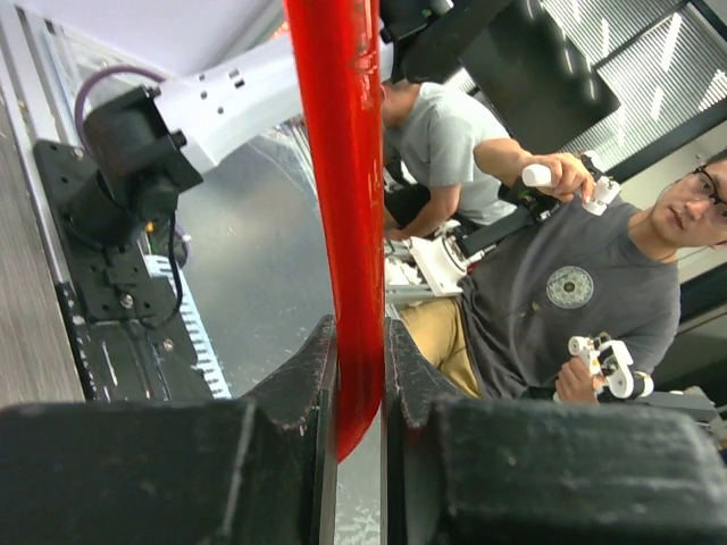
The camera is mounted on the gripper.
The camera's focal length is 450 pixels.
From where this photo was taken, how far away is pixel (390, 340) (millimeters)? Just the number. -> 117
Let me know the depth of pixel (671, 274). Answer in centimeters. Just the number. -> 94.4
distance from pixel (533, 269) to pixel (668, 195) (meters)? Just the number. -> 0.306
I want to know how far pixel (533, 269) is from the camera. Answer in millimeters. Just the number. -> 1050
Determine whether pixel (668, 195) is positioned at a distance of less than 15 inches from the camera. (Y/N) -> N
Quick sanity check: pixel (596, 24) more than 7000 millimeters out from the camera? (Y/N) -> N
